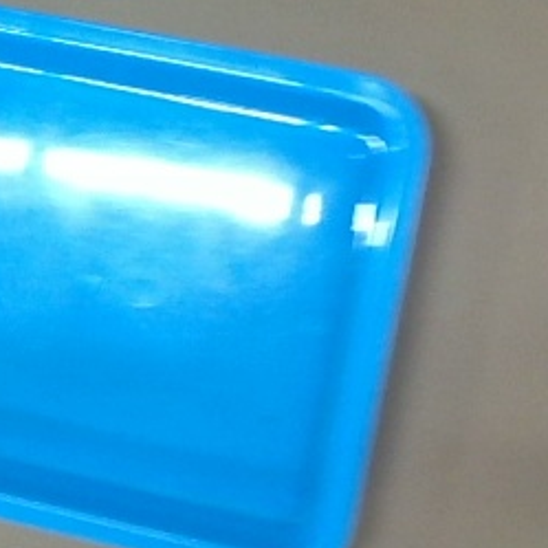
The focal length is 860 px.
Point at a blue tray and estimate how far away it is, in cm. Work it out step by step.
Location: (91, 260)
Opposite edges: (35, 524), (130, 32)
Size in the image = sqrt((130 - 35)^2 + (524 - 32)^2) = 501 px
Real size ≈ 26.0 cm
Depth = focal length * real size / size in the image = 860 * 26.0 / 501 = 44.6 cm
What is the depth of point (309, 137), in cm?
44.7
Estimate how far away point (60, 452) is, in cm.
47.4
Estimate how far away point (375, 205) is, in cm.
44.6
